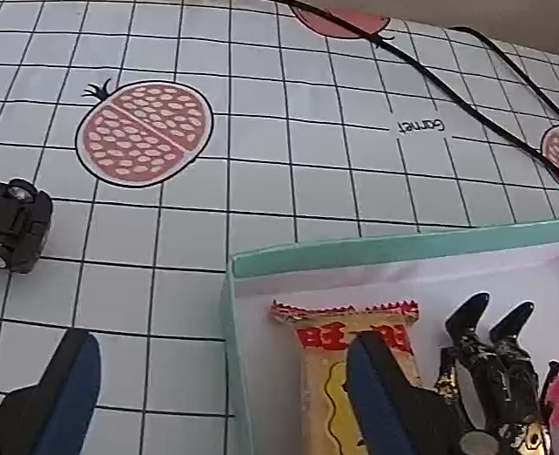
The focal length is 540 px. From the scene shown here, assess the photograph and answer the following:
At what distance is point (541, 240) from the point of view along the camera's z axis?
227 millimetres

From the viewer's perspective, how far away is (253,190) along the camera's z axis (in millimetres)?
240

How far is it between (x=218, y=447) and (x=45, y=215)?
107mm

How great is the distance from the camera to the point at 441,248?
0.695 feet

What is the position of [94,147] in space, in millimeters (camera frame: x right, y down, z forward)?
(-86, -37, 237)

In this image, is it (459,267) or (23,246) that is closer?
(23,246)

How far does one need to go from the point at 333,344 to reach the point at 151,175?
11.7cm

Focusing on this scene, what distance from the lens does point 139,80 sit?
0.267 metres

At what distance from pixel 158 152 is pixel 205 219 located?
0.139ft

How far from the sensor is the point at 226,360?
0.195 metres

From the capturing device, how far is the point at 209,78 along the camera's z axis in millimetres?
276

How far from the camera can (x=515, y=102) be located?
0.314 metres

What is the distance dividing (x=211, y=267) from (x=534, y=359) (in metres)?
0.147

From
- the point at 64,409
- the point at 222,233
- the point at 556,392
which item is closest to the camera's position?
the point at 64,409

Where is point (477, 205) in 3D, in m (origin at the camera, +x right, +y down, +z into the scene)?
(0.101, -0.010, 0.260)

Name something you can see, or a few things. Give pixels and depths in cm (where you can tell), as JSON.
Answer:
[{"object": "teal box", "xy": [441, 242], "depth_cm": 20.9}, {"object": "snack packet", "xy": [343, 424]}]

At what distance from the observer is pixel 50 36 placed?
10.85 inches

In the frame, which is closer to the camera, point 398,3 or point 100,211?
point 100,211
